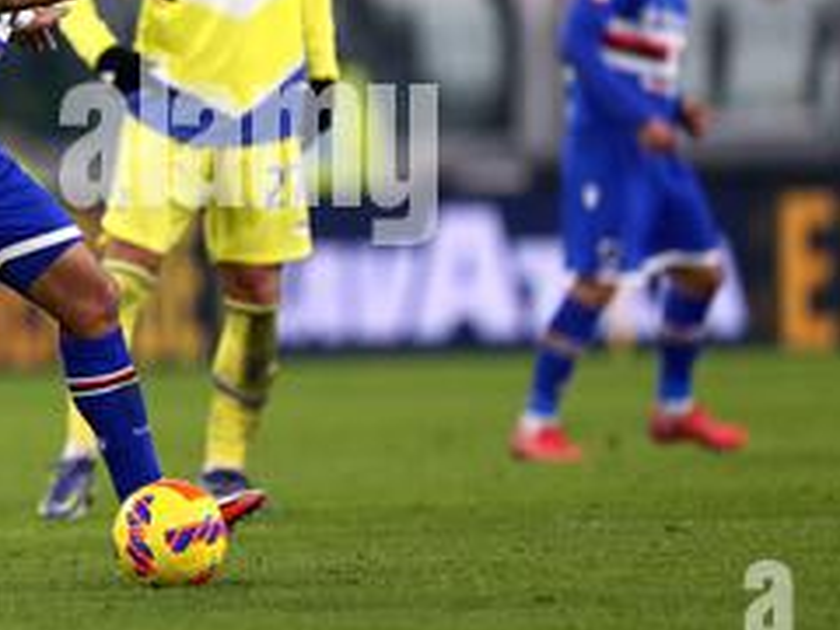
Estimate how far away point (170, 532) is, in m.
9.52
